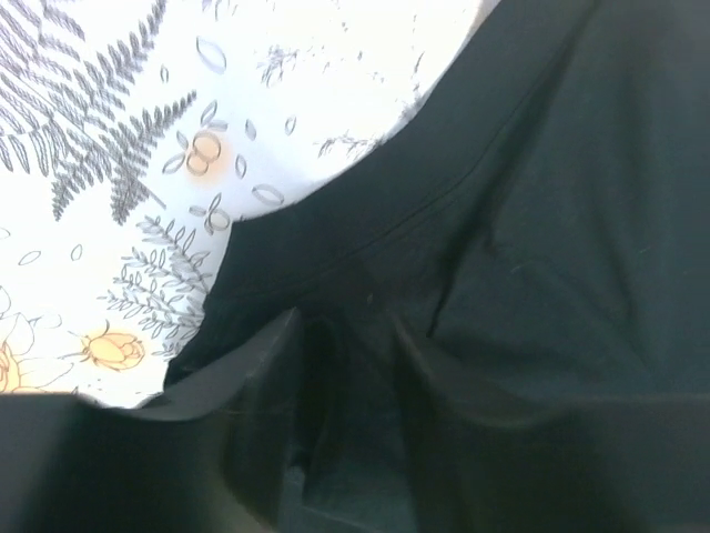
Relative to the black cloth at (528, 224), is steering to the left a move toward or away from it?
away from
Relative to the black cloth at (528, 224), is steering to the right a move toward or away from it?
toward
